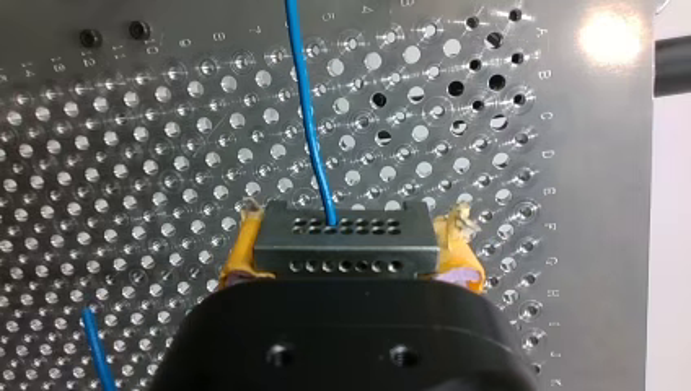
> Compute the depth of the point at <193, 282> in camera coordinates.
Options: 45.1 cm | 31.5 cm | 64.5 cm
31.5 cm
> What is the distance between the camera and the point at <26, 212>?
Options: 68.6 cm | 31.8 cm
31.8 cm
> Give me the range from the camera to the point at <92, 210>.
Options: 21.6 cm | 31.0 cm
31.0 cm
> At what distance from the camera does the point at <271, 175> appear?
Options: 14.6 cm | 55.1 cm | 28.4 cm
28.4 cm
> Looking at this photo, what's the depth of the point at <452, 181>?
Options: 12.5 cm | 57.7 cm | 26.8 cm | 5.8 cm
26.8 cm
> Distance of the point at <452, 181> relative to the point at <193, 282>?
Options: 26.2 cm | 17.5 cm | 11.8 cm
17.5 cm
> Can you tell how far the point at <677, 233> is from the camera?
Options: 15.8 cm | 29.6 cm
29.6 cm
